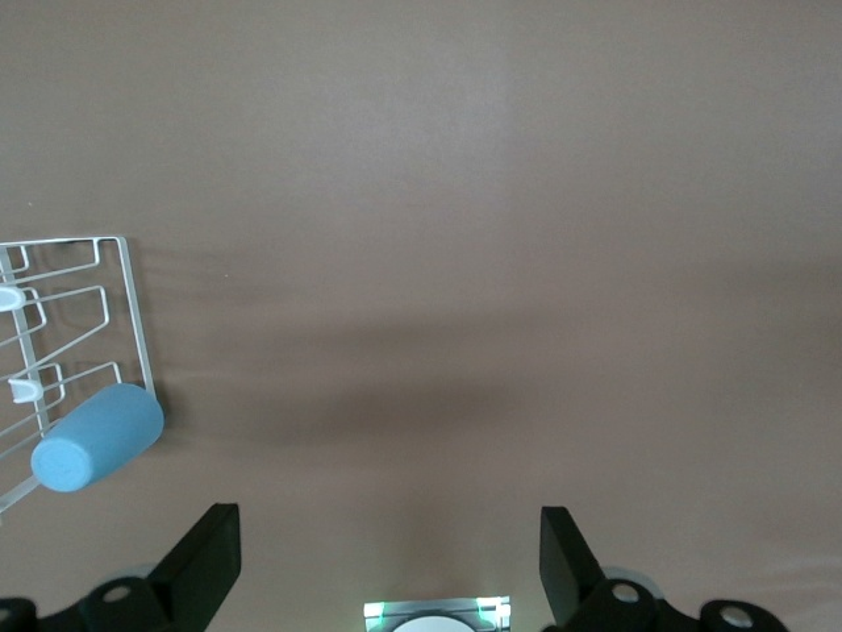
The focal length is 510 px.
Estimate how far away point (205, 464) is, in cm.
62.0
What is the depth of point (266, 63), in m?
0.514
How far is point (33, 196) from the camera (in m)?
0.538
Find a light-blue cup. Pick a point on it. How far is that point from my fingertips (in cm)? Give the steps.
Where the fingertips would meet: pixel (393, 514), depth ≈ 16.4 cm
Light-blue cup: pixel (109, 428), depth ≈ 48.9 cm
Forward = object depth − fingertip depth = 48.9 − 16.4 = 32.5 cm
Right of the fingertips ≈ -29.4 cm
Down from the fingertips ≈ 4.1 cm
Straight-line distance = √(forward² + right² + down²) = √(32.5² + (-29.4)² + 4.1²) = 44.0 cm
